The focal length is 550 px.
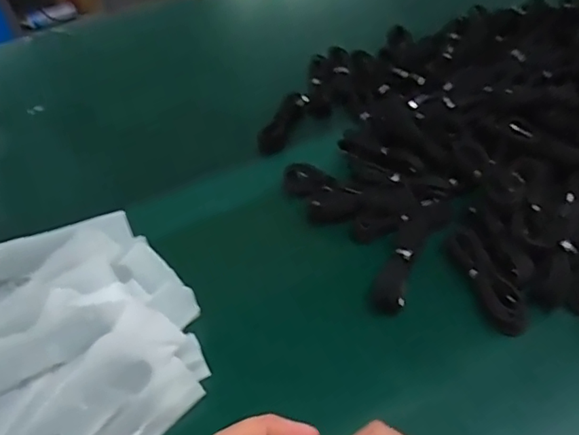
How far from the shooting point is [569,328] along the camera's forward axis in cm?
50.4

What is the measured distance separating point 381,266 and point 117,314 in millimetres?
253

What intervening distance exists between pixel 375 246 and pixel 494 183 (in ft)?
0.480

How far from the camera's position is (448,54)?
2.507ft

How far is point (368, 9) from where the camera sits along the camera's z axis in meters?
1.846

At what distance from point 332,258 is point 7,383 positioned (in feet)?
1.037

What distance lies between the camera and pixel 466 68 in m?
0.746

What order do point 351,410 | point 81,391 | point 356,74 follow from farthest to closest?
point 356,74
point 351,410
point 81,391

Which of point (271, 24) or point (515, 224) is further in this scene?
point (271, 24)

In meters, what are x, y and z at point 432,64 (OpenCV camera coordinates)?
(0.197, -0.212, 0.758)

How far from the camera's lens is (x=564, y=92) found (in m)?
0.715

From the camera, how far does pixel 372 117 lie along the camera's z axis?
2.299 ft

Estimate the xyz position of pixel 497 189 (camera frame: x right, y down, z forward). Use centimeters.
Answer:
(21.8, -2.9, 57.4)

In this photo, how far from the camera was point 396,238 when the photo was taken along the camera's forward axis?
1.819 feet

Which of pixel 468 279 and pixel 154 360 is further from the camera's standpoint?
pixel 468 279

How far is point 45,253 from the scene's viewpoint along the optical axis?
1.727ft

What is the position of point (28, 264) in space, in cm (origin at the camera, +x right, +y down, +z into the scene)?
(-25.5, 4.6, 52.8)

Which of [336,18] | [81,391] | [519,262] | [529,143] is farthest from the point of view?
[336,18]

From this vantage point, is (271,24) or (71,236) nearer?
(71,236)

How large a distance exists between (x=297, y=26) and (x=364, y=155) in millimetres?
1583

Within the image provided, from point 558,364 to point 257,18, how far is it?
6.278ft

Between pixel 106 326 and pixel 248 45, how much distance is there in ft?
6.373

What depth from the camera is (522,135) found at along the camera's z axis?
61.9cm
